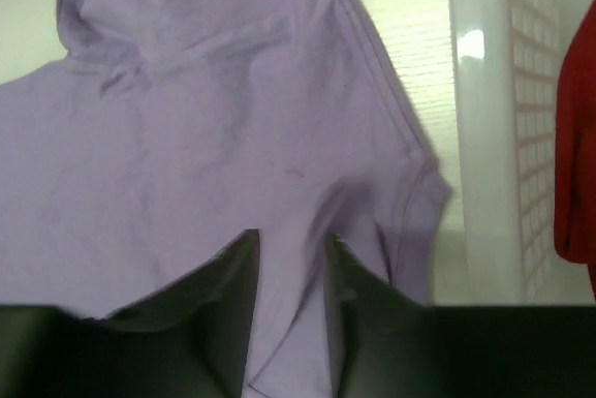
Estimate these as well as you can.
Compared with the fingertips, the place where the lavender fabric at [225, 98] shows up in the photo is higher.
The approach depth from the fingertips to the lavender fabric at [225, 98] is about 144 millimetres.
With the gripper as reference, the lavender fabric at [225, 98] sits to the left.
